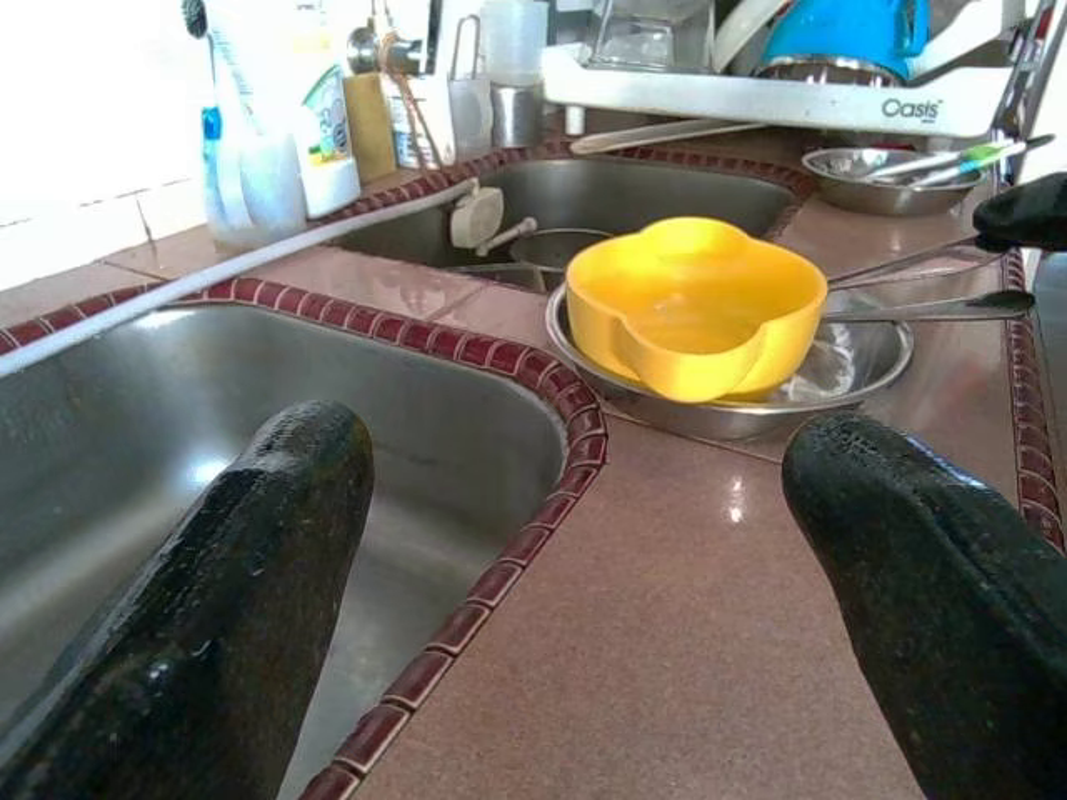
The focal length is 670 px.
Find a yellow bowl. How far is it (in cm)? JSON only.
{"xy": [697, 309], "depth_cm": 33.5}
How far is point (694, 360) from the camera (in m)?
0.24
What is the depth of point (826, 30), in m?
0.62
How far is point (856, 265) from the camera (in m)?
0.46
